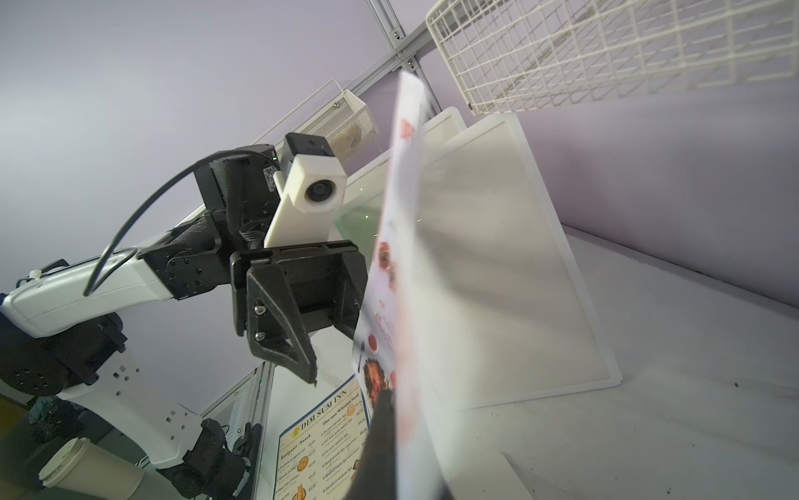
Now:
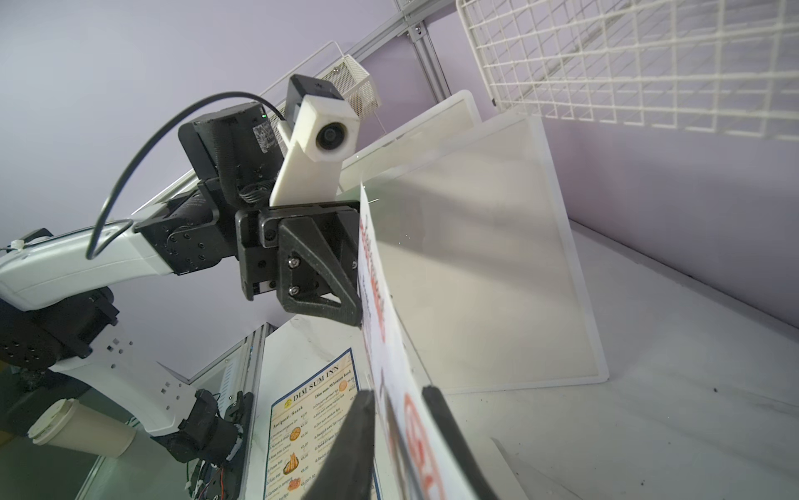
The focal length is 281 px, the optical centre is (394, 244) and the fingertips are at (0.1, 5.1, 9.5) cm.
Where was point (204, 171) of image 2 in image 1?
[213, 203]
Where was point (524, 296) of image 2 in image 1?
[527, 309]
